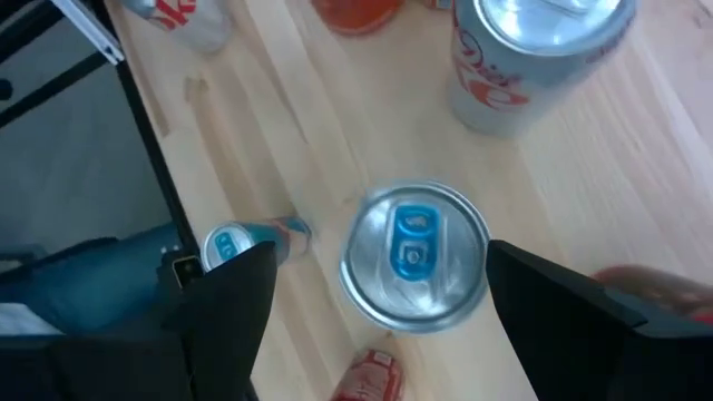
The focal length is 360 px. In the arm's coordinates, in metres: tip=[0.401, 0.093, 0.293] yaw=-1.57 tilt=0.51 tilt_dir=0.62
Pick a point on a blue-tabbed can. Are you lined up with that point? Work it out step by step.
Blue-tabbed can: pixel (231, 238)
Where the gripper would land: (452, 231)
Offset right in the picture ~ -0.171 m
Offset up in the picture ~ -0.005 m
Picture right, in the arm's axes = (cos(yaw), sin(yaw)) = (cos(-1.57), sin(-1.57)) = (0.001, -1.000)
Picture up, in the arm's axes = (-sin(yaw), cos(yaw)) = (1.000, 0.001)
Move = offset right * picture right + offset up * picture up = -0.171 * (0.001, -1.000) + (-0.005) * (1.000, 0.001) = (-0.005, 0.171) m
New position = tip + move = (0.401, 0.093) + (-0.005, 0.171) = (0.396, 0.264) m
Distance to move = sqrt((-0.005)**2 + 0.171**2) = 0.171 m
Lined up (within 0.02 m)? 0.171 >= 0.02, so no
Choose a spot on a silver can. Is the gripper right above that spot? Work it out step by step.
Silver can: pixel (530, 45)
Where the gripper would land: (452, 231)
Offset right in the picture ~ 0.042 m
Offset up in the picture ~ 0.072 m
Picture right, in the arm's axes = (cos(yaw), sin(yaw)) = (cos(-1.57), sin(-1.57)) = (0.001, -1.000)
Picture up, in the arm's axes = (-sin(yaw), cos(yaw)) = (1.000, 0.001)
Move = offset right * picture right + offset up * picture up = 0.042 * (0.001, -1.000) + 0.072 * (1.000, 0.001) = (0.072, -0.042) m
New position = tip + move = (0.401, 0.093) + (0.072, -0.042) = (0.473, 0.051) m
Distance to move = sqrt(0.072**2 + (-0.042)**2) = 0.083 m
Lined up (within 0.02 m)? 0.083 >= 0.02, so no
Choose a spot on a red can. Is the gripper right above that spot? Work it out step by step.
Red can: pixel (372, 379)
Where the gripper would land: (452, 231)
Offset right in the picture ~ -0.070 m
Offset up in the picture ~ -0.138 m
Picture right, in the arm's axes = (cos(yaw), sin(yaw)) = (cos(-1.57), sin(-1.57)) = (0.001, -1.000)
Picture up, in the arm's axes = (-sin(yaw), cos(yaw)) = (1.000, 0.001)
Move = offset right * picture right + offset up * picture up = -0.070 * (0.001, -1.000) + (-0.138) * (1.000, 0.001) = (-0.138, 0.070) m
New position = tip + move = (0.401, 0.093) + (-0.138, 0.070) = (0.263, 0.163) m
Distance to move = sqrt((-0.138)**2 + 0.070**2) = 0.155 m
Lined up (within 0.02 m)? 0.155 >= 0.02, so no
